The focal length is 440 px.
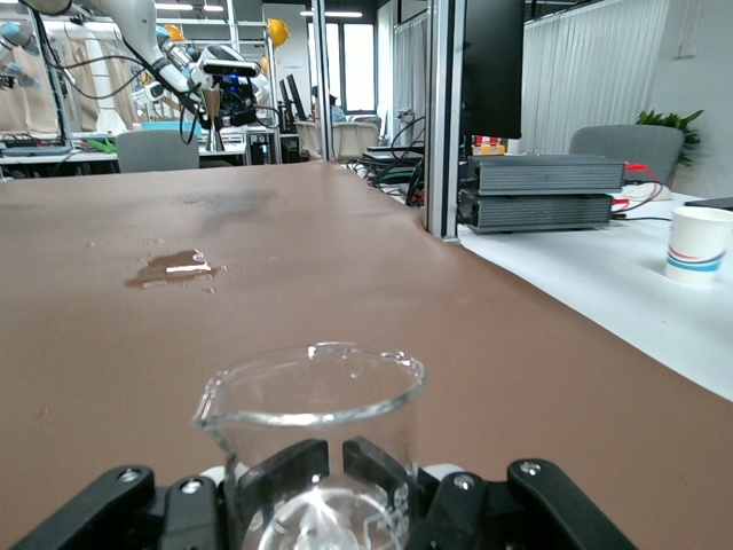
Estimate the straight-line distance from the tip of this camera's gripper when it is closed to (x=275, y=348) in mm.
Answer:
248

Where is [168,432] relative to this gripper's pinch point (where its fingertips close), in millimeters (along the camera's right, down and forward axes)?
(-126, 47, 137)

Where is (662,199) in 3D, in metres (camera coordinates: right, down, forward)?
(0.661, -0.173, 0.990)

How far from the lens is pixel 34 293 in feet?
1.763

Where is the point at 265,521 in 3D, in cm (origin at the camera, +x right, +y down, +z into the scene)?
(-2.2, 5.1, 9.1)

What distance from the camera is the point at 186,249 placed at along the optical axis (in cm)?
69.7

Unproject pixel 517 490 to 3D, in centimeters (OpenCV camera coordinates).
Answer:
(3.4, 4.9, 10.1)

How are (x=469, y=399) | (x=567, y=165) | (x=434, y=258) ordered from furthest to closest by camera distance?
1. (x=567, y=165)
2. (x=434, y=258)
3. (x=469, y=399)

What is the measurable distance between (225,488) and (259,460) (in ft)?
0.045

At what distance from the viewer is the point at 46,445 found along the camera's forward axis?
0.291 metres

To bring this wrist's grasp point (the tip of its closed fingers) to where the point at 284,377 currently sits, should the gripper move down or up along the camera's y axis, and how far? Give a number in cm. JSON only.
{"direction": "up", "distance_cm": 2.6}

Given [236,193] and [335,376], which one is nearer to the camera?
[335,376]

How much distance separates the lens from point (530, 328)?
0.426 meters

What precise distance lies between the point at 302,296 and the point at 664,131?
177.9 centimetres

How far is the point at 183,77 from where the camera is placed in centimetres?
103.7

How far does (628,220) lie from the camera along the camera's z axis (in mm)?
840

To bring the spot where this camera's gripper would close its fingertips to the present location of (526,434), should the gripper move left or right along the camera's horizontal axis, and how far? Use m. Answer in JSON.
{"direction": "right", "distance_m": 0.114}

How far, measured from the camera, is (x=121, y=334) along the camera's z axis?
435 millimetres

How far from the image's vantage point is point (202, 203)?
41.20 inches

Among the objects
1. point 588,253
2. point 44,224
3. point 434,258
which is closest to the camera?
point 434,258

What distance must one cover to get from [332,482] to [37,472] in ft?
0.861

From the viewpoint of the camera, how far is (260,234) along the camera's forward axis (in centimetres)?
76.7

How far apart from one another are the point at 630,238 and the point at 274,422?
0.779 metres

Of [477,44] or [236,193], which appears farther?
[236,193]

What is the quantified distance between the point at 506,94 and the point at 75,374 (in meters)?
0.955

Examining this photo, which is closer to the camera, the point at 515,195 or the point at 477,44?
the point at 515,195

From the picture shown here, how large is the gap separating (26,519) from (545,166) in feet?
2.513
